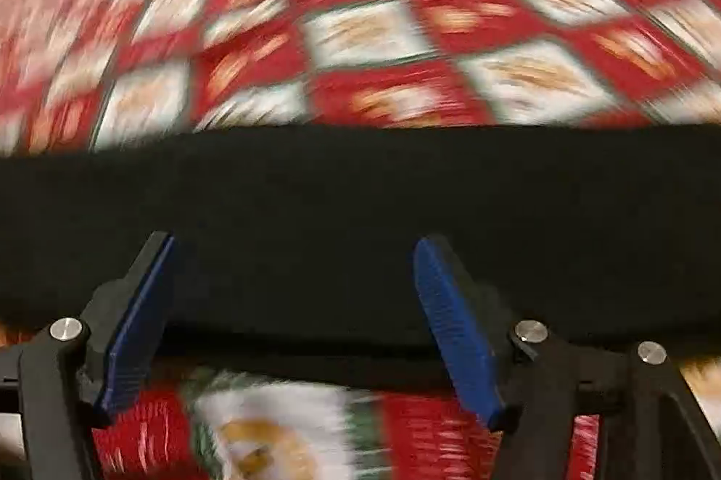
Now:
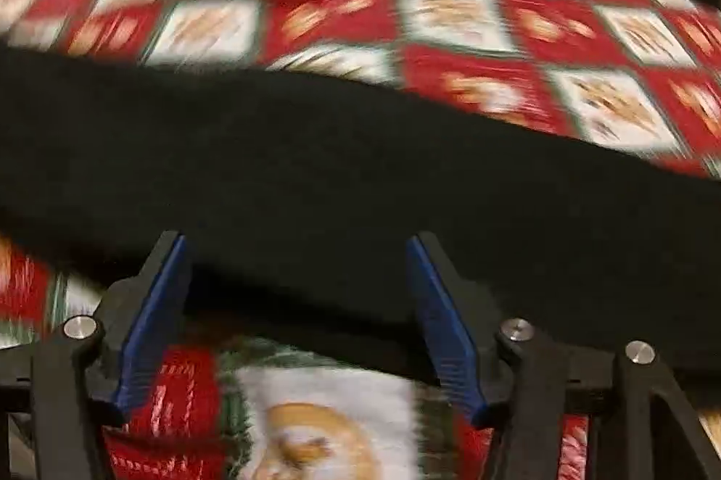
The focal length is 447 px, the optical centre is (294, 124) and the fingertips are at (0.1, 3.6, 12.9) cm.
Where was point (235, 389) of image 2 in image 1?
[199, 417]
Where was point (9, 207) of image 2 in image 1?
out of view
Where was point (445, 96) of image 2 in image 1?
[353, 116]
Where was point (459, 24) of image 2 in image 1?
[372, 39]
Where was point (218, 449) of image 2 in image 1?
[199, 473]
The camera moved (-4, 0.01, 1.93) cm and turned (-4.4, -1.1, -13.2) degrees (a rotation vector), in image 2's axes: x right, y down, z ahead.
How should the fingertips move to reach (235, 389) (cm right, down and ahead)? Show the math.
In image 1: (199, 417)
Lens distortion: too large to triangulate
Depth by eye ≈ 14.3 cm
Right of the camera ≈ -2.2 cm
Down from the camera ≈ 9.8 cm
From the fingertips = (right, down, depth) - fingertips = (-2.2, 9.8, 14.3) - (0.1, 3.6, 12.9) = (-2.3, 6.2, 1.4) cm
Would the fingertips close on that exact spot? no
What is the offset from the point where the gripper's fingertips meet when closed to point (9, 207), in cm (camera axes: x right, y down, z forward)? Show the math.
In image 1: out of view, so can't triangulate
Depth by eye ≈ 20.0 cm
Right of the camera ≈ -15.2 cm
Down from the camera ≈ 4.4 cm
From the fingertips = (right, down, depth) - fingertips = (-15.2, 4.4, 20.0) - (0.1, 3.6, 12.9) = (-15.3, 0.8, 7.1) cm
Would the fingertips close on that exact spot? no
